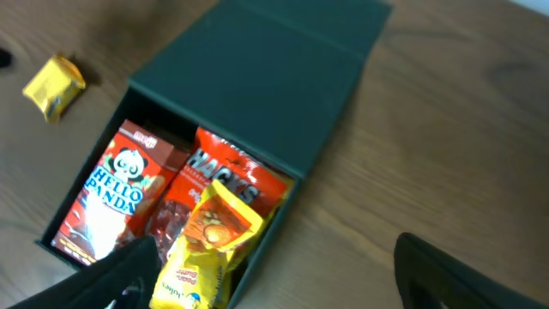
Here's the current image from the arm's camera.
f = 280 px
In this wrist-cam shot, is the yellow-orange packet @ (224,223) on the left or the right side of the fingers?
I'm going with left.
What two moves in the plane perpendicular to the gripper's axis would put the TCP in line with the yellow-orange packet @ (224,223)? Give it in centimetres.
It's 4.3 cm left and 8.6 cm down in the gripper's frame.
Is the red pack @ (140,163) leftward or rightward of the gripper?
My answer: left.
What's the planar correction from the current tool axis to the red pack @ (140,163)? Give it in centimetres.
To center the red pack @ (140,163) on the tool axis, the gripper moves 12.8 cm left and 4.9 cm down.
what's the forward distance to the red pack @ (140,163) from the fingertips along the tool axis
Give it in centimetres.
Approx. 16.6 cm.
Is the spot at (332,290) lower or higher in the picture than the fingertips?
In the picture, the spot at (332,290) appears lower than the fingertips.
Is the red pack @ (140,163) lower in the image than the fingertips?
No.
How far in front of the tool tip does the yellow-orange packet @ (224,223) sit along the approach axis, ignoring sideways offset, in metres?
Looks like 0.124 m.
